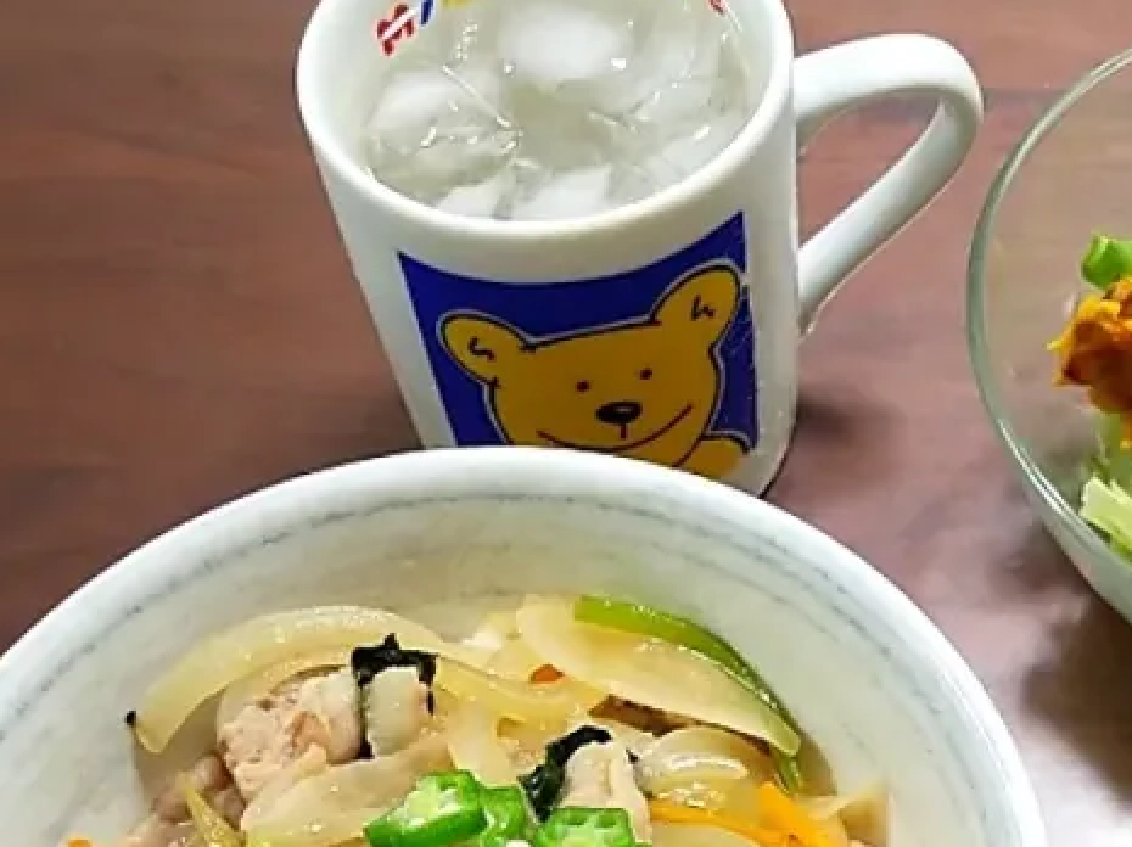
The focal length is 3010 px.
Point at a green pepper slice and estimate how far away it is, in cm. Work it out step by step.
Position in the image: (692, 643)
Edge pixels: (583, 597), (799, 733)
Apparent size = √((799 - 583)² + (733 - 597)²) = 255 px
Physical size ≈ 3.7 cm
Depth = focal length × physical size / apparent size = 3010 × 3.7 / 255 = 43.7 cm
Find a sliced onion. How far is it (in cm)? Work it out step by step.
Position in the image: (266, 653)
Edge pixels: (142, 699), (422, 624)
Apparent size = √((422 - 142)² + (699 - 624)²) = 290 px
Physical size ≈ 4.0 cm
Depth = focal length × physical size / apparent size = 3010 × 4.0 / 290 = 41.5 cm
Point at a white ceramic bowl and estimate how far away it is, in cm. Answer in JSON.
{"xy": [81, 782], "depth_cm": 41.7}
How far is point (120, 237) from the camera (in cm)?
54.6
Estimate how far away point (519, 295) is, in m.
0.433
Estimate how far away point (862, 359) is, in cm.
52.9
